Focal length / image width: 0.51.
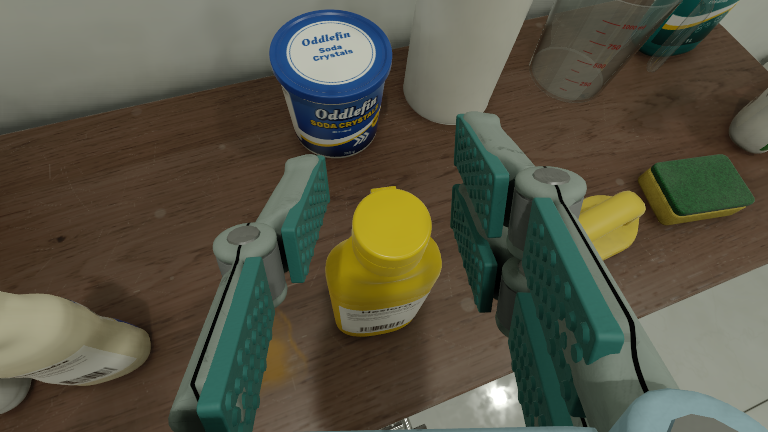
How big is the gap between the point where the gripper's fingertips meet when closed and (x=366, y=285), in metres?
0.118

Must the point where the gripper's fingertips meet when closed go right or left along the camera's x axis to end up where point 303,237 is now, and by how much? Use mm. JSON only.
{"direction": "left", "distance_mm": 24}

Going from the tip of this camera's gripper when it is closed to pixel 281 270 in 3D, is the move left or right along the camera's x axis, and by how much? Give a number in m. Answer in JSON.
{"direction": "left", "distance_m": 0.028}

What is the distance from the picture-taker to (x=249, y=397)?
74mm

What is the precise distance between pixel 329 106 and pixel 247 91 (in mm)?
176

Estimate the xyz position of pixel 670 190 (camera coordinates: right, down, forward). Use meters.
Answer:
(0.307, -0.027, 0.432)

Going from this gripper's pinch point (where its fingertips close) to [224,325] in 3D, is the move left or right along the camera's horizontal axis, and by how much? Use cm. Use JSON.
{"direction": "left", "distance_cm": 3.1}

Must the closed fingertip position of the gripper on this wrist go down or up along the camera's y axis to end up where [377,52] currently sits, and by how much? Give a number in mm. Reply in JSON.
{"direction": "up", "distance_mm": 151}

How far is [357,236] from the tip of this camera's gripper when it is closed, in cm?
7.1

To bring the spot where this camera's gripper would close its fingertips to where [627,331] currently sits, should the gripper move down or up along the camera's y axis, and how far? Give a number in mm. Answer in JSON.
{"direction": "down", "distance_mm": 21}

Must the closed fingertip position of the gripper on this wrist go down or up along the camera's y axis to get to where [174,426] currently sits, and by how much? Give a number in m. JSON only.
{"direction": "down", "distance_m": 0.040}

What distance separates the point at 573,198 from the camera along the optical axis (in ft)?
0.275

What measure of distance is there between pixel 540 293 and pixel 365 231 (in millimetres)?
130

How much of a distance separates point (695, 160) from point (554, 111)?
0.531 ft

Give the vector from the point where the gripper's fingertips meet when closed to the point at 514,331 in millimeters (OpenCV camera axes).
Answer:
(29, 33, -34)

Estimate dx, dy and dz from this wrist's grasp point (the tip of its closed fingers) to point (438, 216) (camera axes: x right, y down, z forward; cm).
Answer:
(5.7, 0.6, 30.6)

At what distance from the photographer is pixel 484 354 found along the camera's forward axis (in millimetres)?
376

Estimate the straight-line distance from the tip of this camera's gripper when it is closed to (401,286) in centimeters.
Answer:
12.3

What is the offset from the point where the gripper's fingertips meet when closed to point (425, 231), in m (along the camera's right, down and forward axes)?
(0.019, 0.013, 0.071)

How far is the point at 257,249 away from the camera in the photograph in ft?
0.305
